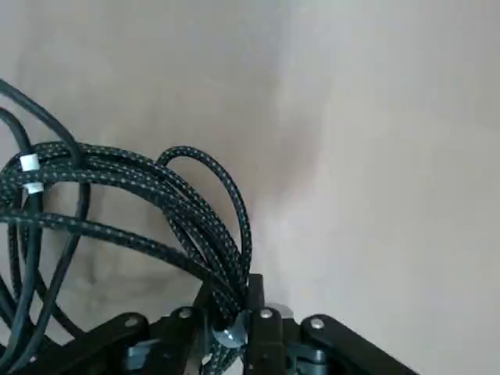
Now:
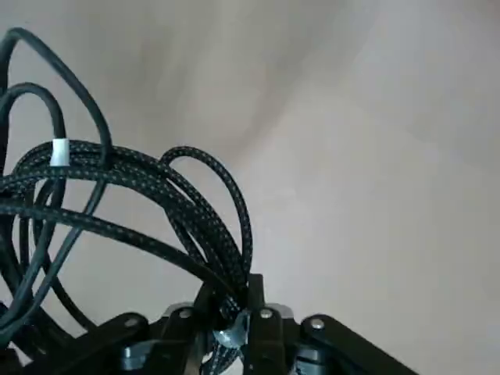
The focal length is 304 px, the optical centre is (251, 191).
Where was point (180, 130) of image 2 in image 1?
[123, 217]
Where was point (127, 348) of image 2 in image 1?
on the gripper
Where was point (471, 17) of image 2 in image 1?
out of view
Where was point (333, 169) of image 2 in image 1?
[380, 216]
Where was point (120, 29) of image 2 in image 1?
out of view
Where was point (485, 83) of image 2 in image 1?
out of view
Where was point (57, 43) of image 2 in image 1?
out of view
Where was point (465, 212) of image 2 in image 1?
out of view
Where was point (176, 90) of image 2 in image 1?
hidden
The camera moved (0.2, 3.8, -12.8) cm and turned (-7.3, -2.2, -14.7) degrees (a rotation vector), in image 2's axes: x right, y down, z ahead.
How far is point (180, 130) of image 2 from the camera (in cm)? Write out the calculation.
In image 1: (123, 217)
Lens distortion: small
Without the rotation = (123, 217) rotated by (7.3, 2.2, 14.7) degrees = (138, 147)
Parallax in x = 138 - 180 = -42 px
Pixels from centre = 138 - 251 = -113 px
Depth = (focal length * move right - pixels from centre * move ahead) / parallax = (304 * 0.2 - (-113) * (-12.8)) / (-42) = (60.8 - 1446.4) / (-42) = -1385.6 / (-42) = 33.0 cm
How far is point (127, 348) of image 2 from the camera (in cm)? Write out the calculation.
In image 1: it moves with the camera, so can't triangulate
Depth ≈ 9.7 cm
